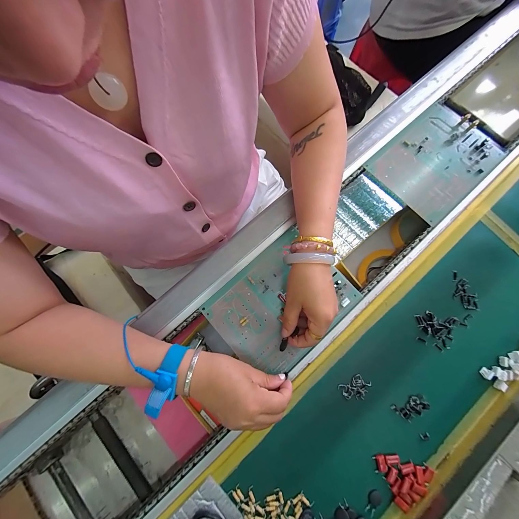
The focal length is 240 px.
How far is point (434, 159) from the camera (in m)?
0.392
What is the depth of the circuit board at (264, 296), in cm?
34.5
